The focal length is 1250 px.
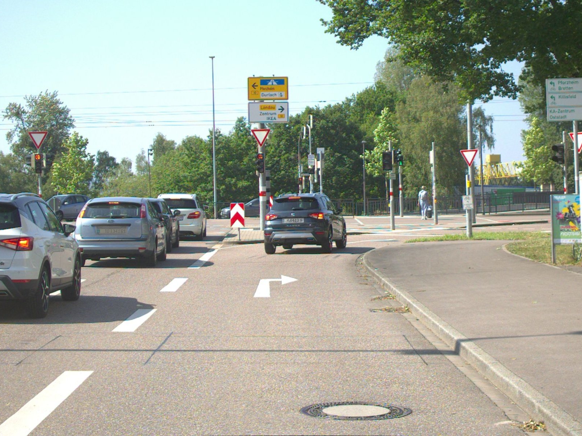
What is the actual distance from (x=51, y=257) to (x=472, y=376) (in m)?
6.31

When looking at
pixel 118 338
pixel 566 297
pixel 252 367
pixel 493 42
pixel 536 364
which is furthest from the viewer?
pixel 493 42

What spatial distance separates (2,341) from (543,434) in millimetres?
6849

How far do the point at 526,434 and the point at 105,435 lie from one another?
8.79ft

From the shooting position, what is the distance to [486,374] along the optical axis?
10821 millimetres

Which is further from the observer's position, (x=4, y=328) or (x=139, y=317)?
(x=139, y=317)

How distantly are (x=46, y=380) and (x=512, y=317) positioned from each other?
5.97m

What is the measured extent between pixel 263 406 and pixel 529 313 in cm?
631

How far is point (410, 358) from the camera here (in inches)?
460

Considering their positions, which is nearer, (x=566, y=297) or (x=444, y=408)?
(x=444, y=408)

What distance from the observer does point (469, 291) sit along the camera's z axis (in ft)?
58.4

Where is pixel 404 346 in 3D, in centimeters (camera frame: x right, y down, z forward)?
(116, 130, 1268)

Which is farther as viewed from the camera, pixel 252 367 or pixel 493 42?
pixel 493 42

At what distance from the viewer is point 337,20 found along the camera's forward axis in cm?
2770

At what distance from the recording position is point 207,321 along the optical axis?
15.0 metres

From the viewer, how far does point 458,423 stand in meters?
8.31

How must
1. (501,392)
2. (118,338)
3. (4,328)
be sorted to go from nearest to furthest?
(501,392)
(118,338)
(4,328)

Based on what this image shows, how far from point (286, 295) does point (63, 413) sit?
33.5 ft

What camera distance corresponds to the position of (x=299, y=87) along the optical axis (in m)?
50.6

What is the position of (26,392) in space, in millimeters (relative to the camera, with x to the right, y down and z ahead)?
(-2058, 1353, 9703)

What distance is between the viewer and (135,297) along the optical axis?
18.6 m

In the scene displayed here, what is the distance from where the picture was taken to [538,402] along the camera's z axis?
8.62m

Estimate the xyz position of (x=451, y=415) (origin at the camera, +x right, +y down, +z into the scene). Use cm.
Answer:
(111, 136, 863)
